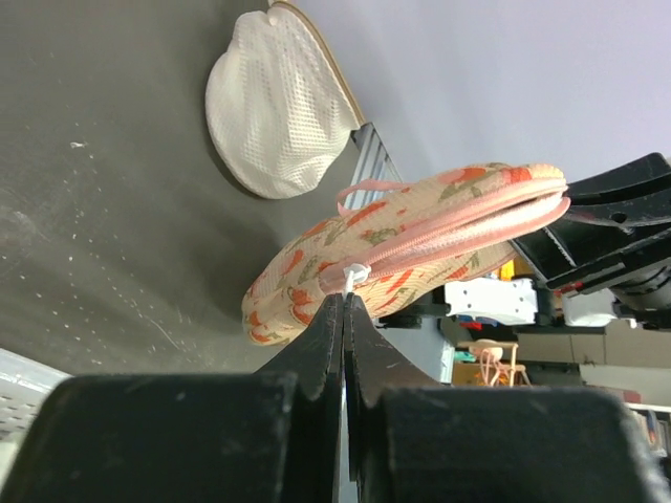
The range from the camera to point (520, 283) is 0.57 m.
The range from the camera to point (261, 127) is 0.38 m.
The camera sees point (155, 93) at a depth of 0.35 m.
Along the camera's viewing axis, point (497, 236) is 0.21 m out.
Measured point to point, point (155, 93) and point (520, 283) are 0.50 m apart.
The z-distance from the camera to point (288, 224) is 0.50 m.
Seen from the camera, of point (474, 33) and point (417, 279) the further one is point (474, 33).
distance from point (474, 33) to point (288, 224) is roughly 0.35 m
